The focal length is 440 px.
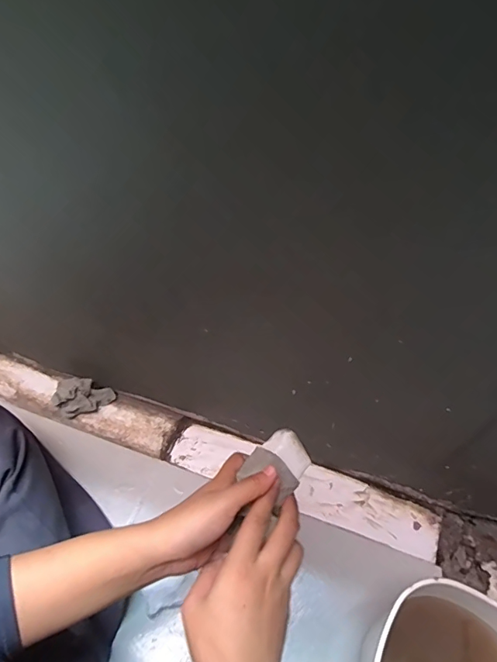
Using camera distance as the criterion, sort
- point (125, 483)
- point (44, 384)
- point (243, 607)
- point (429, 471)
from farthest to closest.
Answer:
point (44, 384), point (125, 483), point (429, 471), point (243, 607)

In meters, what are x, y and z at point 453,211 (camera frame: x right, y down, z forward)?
(0.201, -0.117, 0.437)

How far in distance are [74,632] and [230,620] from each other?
0.196 meters

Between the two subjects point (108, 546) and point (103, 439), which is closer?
point (108, 546)

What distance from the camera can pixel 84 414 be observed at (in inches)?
24.49

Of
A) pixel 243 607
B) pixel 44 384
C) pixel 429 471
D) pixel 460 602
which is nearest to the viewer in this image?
pixel 243 607

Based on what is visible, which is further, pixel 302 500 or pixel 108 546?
pixel 302 500

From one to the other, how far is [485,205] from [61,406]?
57.2 cm

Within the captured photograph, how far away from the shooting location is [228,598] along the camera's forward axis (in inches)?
12.47

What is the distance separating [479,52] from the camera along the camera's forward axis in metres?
0.384

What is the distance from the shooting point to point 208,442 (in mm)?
614

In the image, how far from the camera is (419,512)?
22.12 inches

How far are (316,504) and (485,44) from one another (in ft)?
1.692

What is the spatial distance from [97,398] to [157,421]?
0.093 meters

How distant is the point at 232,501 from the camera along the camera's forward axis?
35.3 centimetres

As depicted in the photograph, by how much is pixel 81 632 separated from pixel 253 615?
212 millimetres

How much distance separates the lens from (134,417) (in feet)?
2.069

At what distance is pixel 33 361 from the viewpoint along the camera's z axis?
677mm

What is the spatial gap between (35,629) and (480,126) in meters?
0.552

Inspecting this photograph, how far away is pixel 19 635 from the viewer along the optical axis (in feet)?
1.014

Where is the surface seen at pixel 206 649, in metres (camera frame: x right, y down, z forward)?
(-0.029, 0.218, 0.299)

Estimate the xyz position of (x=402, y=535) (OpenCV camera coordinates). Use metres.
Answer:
(0.190, 0.254, 0.547)

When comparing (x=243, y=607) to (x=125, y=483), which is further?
(x=125, y=483)
